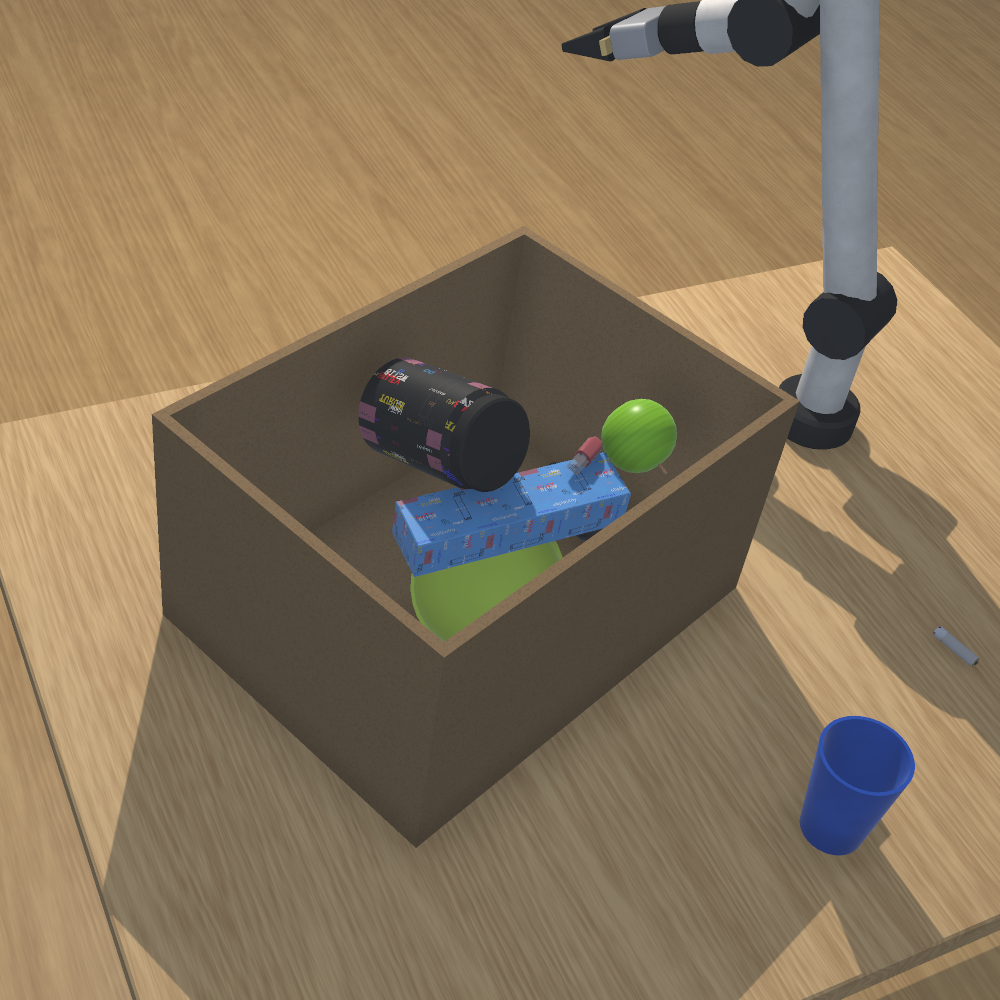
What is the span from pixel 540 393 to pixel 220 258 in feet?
5.54

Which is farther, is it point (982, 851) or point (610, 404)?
point (610, 404)

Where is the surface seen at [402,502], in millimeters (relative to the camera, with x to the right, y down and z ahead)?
(-76, 2, 1166)

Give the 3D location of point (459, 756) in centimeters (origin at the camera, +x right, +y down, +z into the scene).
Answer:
(-2.9, 18.3, 106.3)

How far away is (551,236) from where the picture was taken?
122.72 inches

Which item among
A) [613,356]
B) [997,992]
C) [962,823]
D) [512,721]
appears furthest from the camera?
[997,992]

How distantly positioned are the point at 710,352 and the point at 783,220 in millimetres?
2166

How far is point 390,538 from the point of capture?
4.329 feet

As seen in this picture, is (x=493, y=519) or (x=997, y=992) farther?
(x=997, y=992)

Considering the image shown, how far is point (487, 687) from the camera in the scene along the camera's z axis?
1.03 meters

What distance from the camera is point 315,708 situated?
1.11m

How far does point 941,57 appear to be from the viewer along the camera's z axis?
3.94 metres

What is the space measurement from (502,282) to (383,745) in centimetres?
45.6

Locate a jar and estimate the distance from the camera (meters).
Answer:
(444, 424), 1.139 meters

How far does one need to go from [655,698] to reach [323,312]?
175.6 centimetres

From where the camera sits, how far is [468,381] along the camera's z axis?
3.838 ft

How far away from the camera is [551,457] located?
1415mm

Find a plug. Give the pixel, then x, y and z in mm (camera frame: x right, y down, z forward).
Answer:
(585,455), at (69, -36, 1206)

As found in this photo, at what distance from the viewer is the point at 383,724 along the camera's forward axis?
104.7 cm
